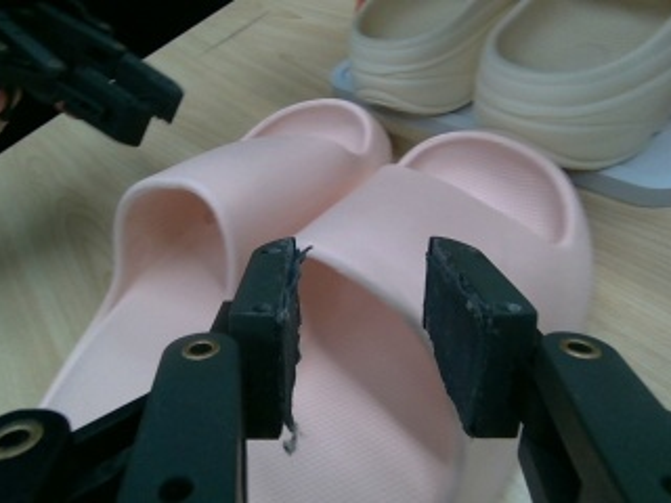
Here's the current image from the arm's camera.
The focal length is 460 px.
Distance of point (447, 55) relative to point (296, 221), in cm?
Close to 13.0 centimetres.
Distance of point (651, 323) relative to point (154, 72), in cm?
Close to 27.8 centimetres.
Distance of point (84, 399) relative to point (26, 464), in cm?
Close to 17.2 centimetres.
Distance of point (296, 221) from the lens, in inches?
Its depth is about 8.0 inches.
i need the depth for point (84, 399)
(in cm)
The depth is 20.0 centimetres.
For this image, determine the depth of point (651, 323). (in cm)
Close to 18.5 centimetres.
